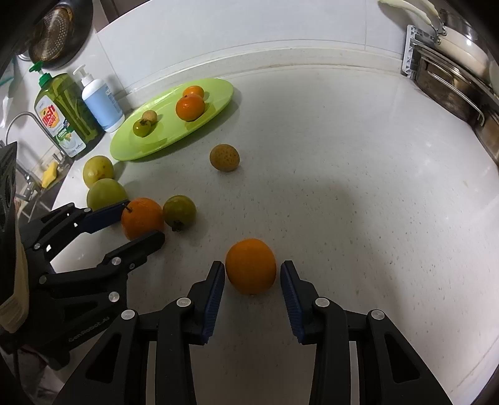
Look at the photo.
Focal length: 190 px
estimated width of the small brown fruit @ (x=224, y=156)	2.8 centimetres.
true width of the orange @ (x=250, y=260)	3.1 centimetres.
the small brown fruit @ (x=224, y=156) distance from lens	16.6 centimetres.
camera proximity the orange @ (x=250, y=260) vs the lime green plate @ (x=127, y=146)	The orange.
